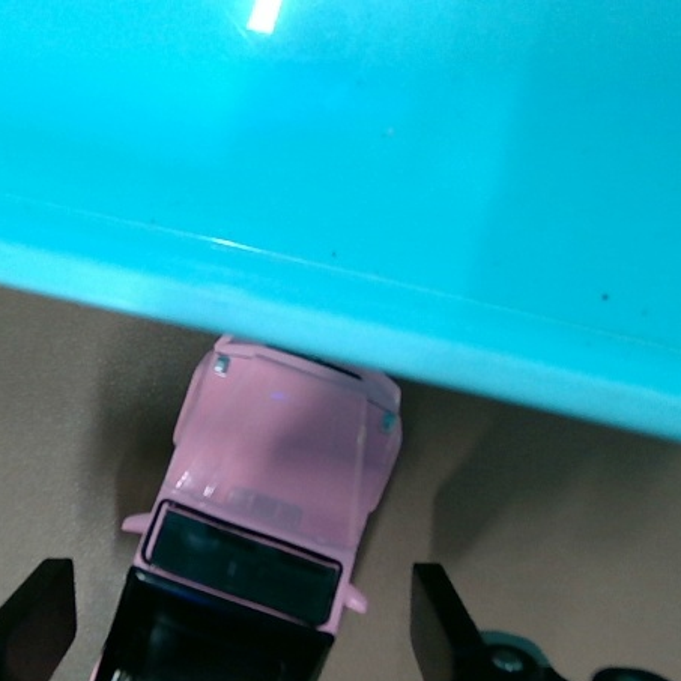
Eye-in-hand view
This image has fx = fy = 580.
Say how far the tool tip is from the turquoise bin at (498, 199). Measure in cm.
around 12.0 centimeters
